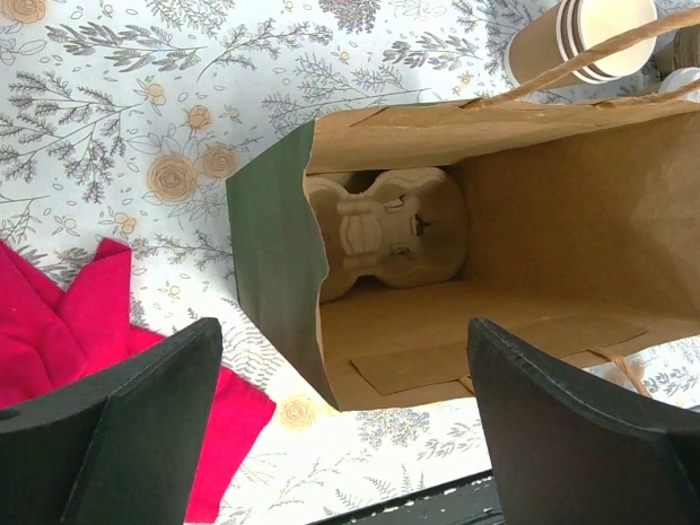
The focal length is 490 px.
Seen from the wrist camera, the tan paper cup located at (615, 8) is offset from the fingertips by 9 in to the right.
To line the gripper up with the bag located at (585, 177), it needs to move 6 in to the right.
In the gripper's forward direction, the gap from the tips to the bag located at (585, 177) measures 6 in.
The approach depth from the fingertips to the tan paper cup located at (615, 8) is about 14 in.
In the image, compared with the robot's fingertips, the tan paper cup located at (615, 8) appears higher.
